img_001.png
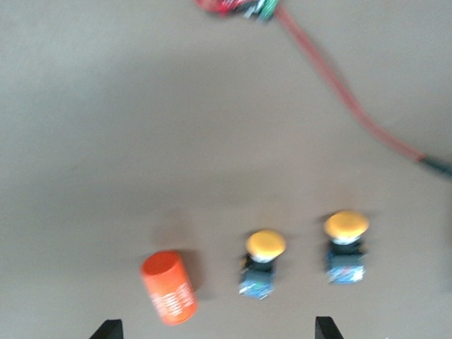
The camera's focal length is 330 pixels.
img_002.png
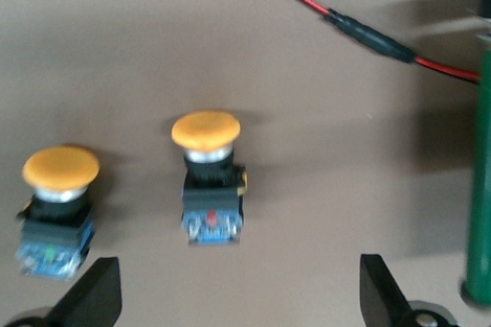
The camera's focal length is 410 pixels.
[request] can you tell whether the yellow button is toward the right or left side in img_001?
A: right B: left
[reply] A
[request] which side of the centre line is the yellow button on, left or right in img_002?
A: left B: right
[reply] A
